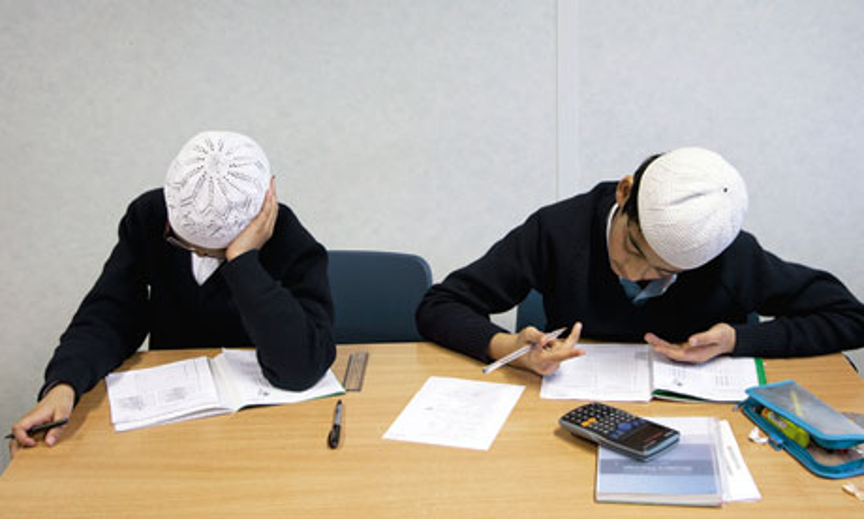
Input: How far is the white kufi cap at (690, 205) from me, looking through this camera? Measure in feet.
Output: 5.4
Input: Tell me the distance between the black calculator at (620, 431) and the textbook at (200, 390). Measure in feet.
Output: 2.2
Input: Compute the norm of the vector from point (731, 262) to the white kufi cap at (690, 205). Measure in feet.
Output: 0.9
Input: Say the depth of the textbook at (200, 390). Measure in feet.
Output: 5.8
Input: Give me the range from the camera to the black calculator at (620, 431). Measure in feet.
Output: 5.1
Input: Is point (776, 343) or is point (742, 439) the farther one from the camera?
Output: point (776, 343)
